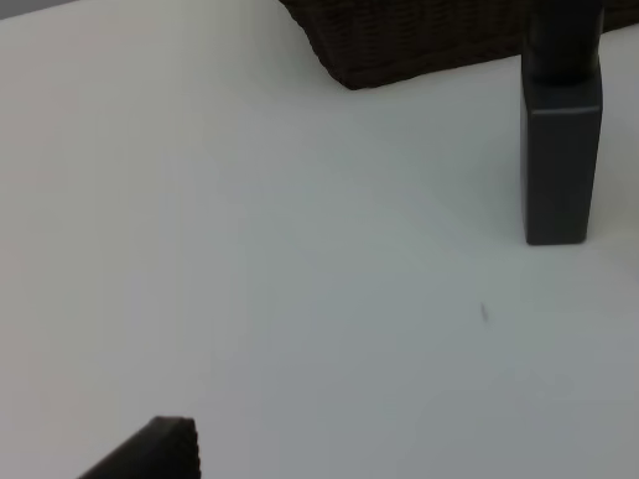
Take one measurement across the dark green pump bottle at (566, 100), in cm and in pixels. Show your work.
Actual size ≈ 3.5 cm
Edges: (524, 100), (602, 100)
Size in the image = 602 - 524 = 78 px
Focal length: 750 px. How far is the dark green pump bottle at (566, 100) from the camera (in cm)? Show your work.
Distance from the camera = focal length × actual size / size in the image = 750 × 3.5 / 78 = 33.7 cm
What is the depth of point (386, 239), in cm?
44.1
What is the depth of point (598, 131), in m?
0.35
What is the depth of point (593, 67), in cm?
34.9
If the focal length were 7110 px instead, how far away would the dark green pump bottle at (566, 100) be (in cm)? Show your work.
Distance from the camera = focal length × actual size / size in the image = 7110 × 3.5 / 78 = 319.0 cm
